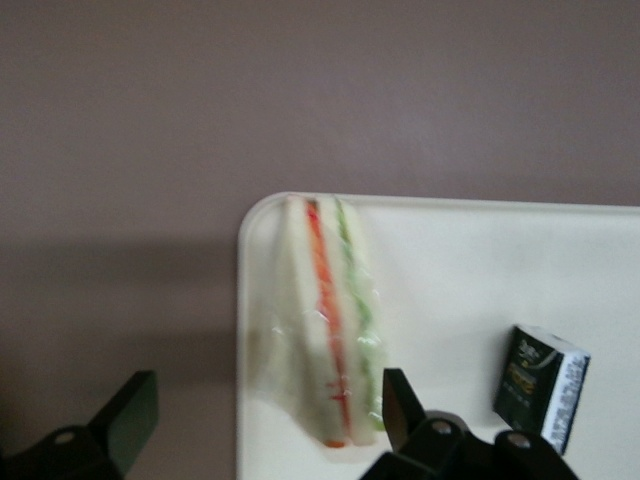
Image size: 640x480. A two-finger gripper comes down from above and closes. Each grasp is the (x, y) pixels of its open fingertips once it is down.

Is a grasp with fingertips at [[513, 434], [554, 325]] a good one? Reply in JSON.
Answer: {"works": true}

